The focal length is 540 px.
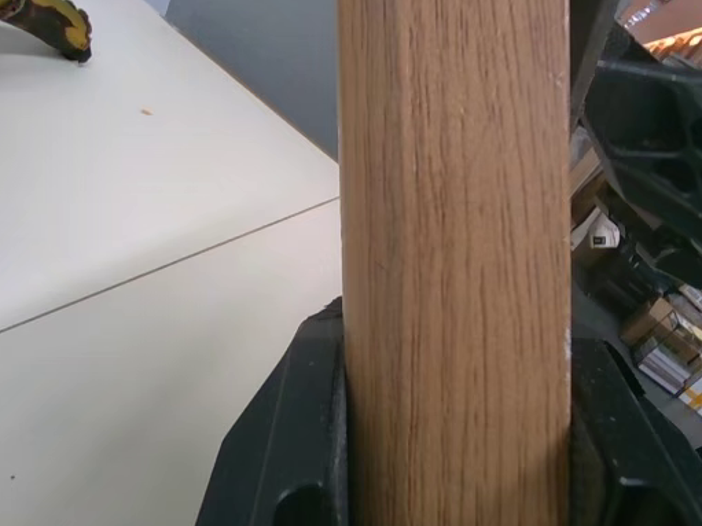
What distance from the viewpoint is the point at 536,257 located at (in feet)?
0.22

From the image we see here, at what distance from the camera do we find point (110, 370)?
30.1cm

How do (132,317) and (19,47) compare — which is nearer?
(132,317)

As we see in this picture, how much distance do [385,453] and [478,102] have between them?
4.6 cm

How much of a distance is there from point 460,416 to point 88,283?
328mm

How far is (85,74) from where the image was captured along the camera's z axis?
1.764 ft

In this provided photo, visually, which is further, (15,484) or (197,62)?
(197,62)

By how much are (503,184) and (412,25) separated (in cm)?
2.3

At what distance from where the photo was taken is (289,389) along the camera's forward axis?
70 millimetres

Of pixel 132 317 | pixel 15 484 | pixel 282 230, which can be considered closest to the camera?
pixel 15 484

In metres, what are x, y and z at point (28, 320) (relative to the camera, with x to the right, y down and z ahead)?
(-0.176, 0.032, 0.301)

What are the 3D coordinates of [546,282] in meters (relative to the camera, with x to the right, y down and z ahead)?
(0.025, 0.002, 0.067)

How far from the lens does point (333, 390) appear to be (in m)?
0.07

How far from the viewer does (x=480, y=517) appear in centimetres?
6.6

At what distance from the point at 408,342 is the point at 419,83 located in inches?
1.30

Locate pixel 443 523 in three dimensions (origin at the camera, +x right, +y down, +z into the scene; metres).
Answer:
(0.011, 0.033, 0.066)

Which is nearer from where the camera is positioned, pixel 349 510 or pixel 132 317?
pixel 349 510

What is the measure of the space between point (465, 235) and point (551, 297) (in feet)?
0.04

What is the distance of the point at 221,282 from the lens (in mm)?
405

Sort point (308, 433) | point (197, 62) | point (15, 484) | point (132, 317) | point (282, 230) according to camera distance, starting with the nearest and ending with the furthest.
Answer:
point (308, 433) < point (15, 484) < point (132, 317) < point (282, 230) < point (197, 62)

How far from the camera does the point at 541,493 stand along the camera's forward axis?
0.07 m

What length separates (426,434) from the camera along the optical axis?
6.6 centimetres

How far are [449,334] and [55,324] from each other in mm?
299
